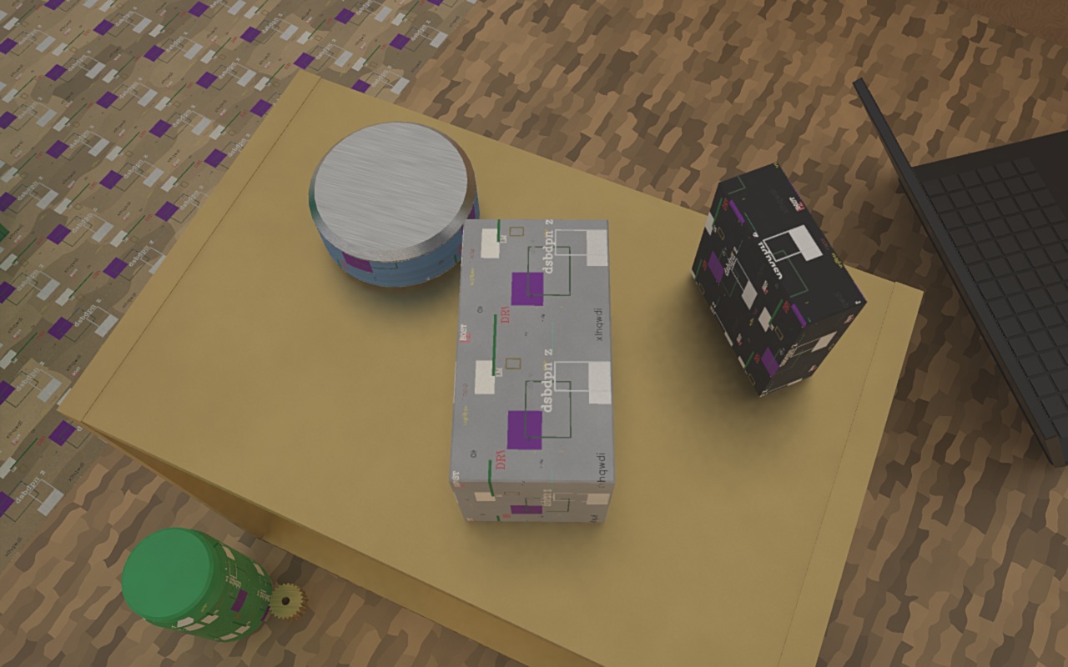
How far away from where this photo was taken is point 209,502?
57.1 centimetres

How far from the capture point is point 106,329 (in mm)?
1736

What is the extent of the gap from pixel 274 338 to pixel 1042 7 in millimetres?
856

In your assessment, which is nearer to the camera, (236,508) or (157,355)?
(157,355)

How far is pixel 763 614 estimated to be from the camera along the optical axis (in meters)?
0.373

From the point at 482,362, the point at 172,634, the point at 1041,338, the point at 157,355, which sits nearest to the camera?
the point at 482,362

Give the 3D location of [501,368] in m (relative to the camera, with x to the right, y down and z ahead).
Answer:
(-0.013, 0.014, 0.347)

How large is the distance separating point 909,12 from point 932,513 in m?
0.547

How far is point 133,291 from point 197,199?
245 mm

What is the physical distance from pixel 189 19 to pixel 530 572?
2092 mm

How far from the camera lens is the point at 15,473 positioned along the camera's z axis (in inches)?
63.47

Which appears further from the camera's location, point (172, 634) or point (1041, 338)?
point (1041, 338)

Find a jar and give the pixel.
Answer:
(196, 585)

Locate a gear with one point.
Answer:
[283, 599]

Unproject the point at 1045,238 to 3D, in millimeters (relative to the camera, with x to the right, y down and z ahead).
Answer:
(471, -88, 784)

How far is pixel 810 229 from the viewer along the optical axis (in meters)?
0.359

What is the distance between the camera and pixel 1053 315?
751mm

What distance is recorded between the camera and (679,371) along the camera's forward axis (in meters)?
0.422

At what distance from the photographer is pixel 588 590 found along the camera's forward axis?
379 millimetres
